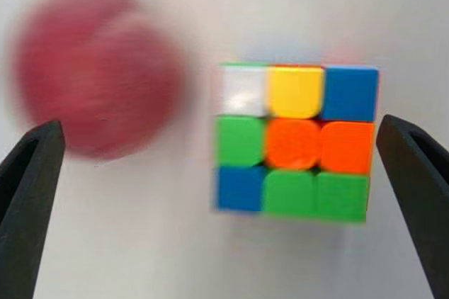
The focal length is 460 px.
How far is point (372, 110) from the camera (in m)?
0.152
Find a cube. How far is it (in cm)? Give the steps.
Position in the image: (239, 179)
Endpoints: (217, 188), (261, 189)
Apparent size = √((261 − 217)² + (189 − 188)²) = 44 px
True size ≈ 1.6 cm
Depth = focal length × true size ÷ apparent size = 460 × 1.6 ÷ 44 = 16.7 cm
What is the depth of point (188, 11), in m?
0.217
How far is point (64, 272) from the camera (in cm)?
26.6
